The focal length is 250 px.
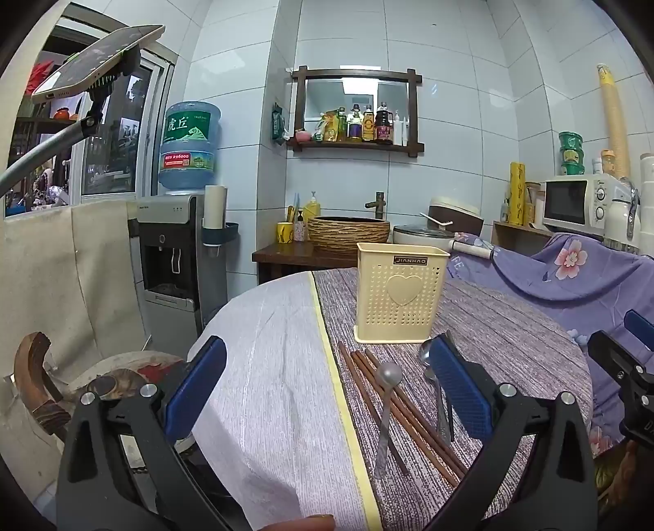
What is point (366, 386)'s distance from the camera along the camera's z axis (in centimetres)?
28.7

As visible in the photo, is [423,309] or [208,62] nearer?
[423,309]

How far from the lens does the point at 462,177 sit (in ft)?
4.125

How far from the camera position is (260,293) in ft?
1.908

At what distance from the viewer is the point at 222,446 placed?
7.29 inches

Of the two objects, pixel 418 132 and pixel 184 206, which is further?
pixel 418 132

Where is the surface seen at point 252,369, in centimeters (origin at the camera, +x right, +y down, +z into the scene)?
(-10.0, 14.2, 30.7)

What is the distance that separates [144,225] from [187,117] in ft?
1.557

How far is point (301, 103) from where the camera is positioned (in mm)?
1260

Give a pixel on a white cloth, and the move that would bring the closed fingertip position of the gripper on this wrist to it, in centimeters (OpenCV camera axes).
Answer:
(270, 368), offset (-7.6, 10.6, 18.3)

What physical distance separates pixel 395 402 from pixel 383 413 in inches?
0.94

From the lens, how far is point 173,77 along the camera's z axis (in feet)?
2.739

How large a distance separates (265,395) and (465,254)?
940 millimetres

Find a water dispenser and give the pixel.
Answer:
(180, 253)

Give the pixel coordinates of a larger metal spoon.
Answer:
[424,353]

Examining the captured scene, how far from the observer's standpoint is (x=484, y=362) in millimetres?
317

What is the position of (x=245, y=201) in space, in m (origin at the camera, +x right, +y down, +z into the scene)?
(-0.364, -0.278, 1.053)

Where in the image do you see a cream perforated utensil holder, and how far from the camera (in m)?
[399,292], 0.367 m

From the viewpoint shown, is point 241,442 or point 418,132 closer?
point 241,442

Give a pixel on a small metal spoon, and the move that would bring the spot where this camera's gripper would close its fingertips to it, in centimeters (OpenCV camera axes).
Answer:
(386, 404), offset (6.8, 12.5, 11.8)

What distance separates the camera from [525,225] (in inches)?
41.38

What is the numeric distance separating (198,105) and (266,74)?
1.195 ft
